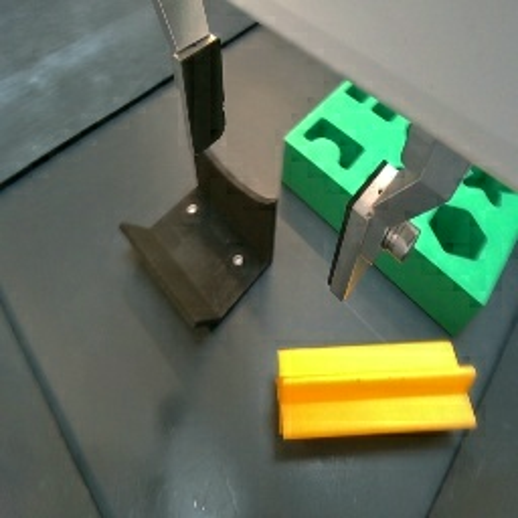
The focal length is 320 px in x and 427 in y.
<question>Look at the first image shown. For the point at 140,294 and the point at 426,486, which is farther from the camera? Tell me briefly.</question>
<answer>The point at 140,294 is deeper.</answer>
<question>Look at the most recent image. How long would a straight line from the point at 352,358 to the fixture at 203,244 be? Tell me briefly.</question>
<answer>Close to 178 millimeters.</answer>
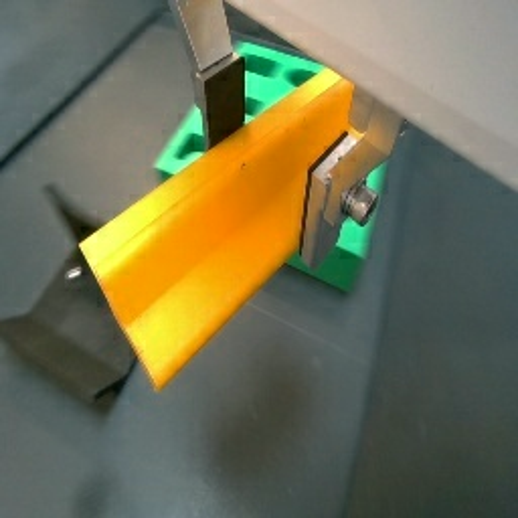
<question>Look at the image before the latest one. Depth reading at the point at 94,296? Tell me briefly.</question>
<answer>About 323 millimeters from the camera.</answer>
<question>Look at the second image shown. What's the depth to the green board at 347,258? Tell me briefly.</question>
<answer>Close to 304 millimeters.</answer>
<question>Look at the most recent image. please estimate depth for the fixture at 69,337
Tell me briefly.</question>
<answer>Roughly 302 millimeters from the viewpoint.</answer>
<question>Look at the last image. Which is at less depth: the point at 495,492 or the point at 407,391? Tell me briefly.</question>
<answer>Going with the point at 495,492.</answer>
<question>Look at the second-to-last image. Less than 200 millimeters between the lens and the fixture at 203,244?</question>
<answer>No</answer>
